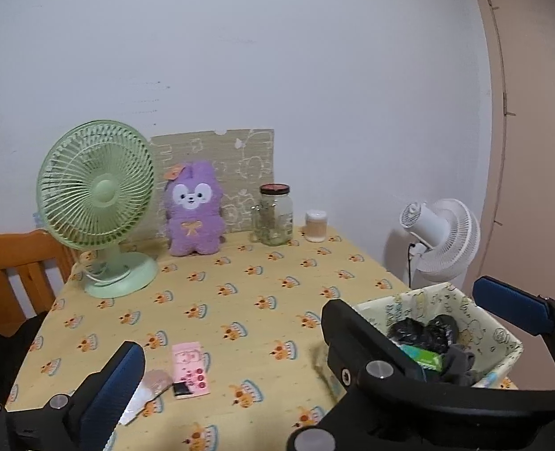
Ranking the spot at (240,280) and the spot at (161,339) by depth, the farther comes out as the spot at (240,280).
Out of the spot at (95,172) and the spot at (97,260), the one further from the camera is the spot at (97,260).
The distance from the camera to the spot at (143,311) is 413 millimetres.
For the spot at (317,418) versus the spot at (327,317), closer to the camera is the spot at (327,317).
